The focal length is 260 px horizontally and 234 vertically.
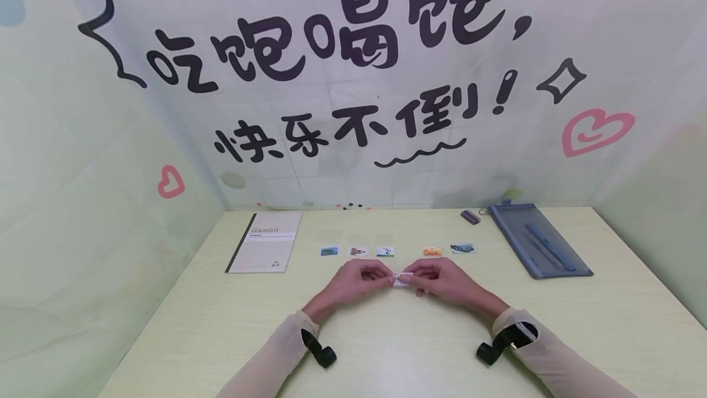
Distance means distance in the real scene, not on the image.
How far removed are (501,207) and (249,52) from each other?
65.1cm

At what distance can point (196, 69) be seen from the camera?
458mm

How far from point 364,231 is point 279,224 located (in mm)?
232

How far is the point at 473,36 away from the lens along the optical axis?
0.40m

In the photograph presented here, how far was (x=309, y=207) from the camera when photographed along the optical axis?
0.73 m

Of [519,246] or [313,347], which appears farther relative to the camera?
[519,246]

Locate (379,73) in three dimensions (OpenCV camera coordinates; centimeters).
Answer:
(4.2, -23.5, 43.9)

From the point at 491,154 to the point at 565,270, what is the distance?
0.955ft

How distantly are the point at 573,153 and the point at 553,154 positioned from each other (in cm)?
3.7

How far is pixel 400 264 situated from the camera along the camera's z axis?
1.837 ft

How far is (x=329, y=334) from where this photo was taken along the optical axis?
1.520ft

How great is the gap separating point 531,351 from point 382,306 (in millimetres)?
231

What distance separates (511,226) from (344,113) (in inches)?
18.48

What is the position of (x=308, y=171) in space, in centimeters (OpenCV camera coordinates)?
(-11.3, -6.9, 62.1)

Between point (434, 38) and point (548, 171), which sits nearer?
point (434, 38)

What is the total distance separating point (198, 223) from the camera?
25.52 inches

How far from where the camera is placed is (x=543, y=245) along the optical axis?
54.8 cm

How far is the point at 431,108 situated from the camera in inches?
18.93

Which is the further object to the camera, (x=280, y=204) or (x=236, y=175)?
(x=280, y=204)

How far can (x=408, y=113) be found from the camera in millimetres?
485

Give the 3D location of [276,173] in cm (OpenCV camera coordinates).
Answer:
(-19.3, -6.6, 63.5)

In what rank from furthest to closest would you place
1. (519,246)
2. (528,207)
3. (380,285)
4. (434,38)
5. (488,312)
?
(528,207) > (519,246) > (380,285) > (488,312) > (434,38)

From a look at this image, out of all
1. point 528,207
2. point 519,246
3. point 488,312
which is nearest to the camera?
point 488,312
